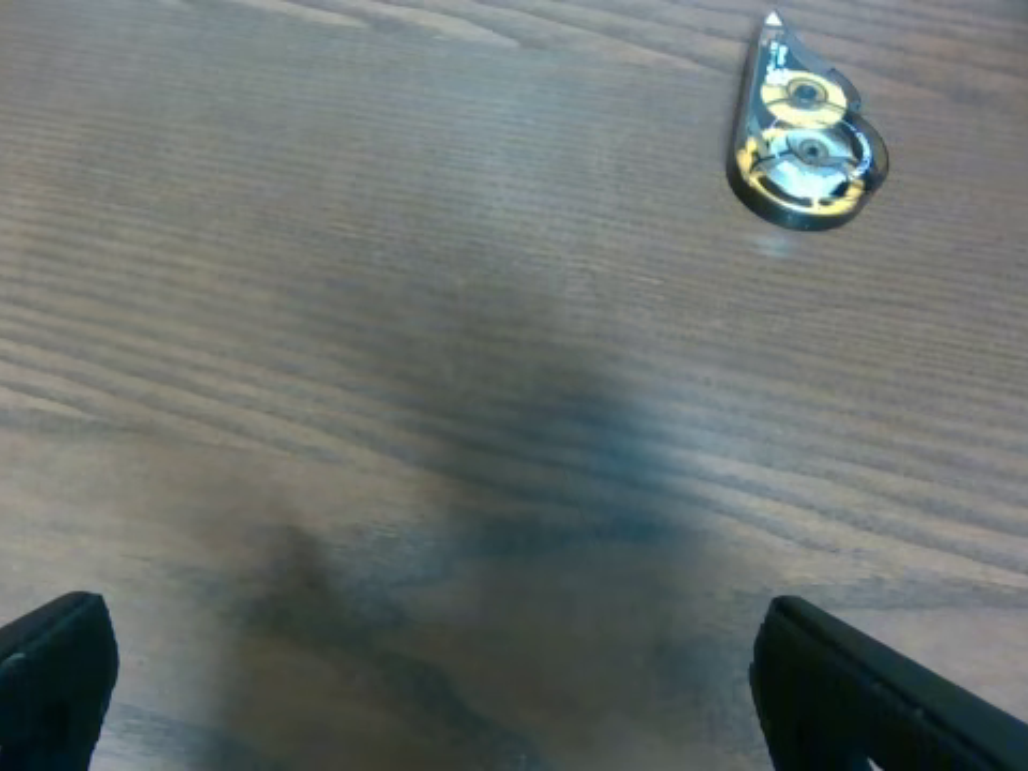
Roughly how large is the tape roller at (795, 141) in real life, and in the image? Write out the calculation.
Physical span ≈ 5.7 cm
Edge pixels: (743, 92), (863, 205)
Apparent span = √((863 - 743)² + (205 - 92)²) = 165 px
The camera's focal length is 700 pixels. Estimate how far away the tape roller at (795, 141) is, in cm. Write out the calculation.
Depth = focal length × physical span / apparent span = 700 × 5.7 / 165 = 24.2 cm
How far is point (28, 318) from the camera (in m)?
0.21
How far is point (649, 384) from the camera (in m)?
0.20
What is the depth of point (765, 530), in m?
0.18
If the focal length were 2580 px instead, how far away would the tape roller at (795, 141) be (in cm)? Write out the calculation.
Depth = focal length × physical span / apparent span = 2580 × 5.7 / 165 = 89.1 cm
